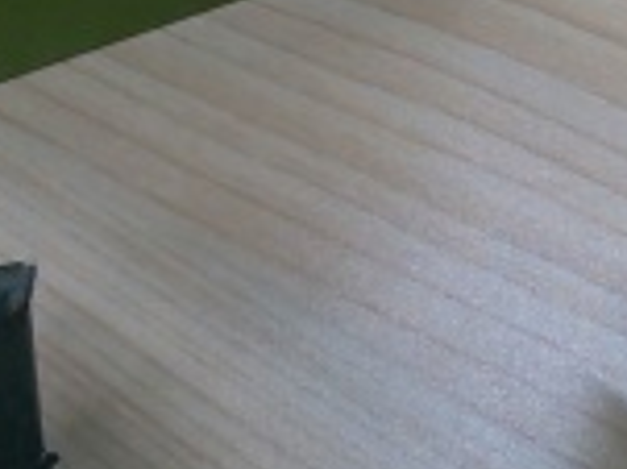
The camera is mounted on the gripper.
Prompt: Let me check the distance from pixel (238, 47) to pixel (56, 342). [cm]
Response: 7

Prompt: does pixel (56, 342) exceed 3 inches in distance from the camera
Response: yes

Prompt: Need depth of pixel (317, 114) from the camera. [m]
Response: 0.17

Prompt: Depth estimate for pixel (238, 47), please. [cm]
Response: 18

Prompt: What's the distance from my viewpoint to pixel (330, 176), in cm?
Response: 17

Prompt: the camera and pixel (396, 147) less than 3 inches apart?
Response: no

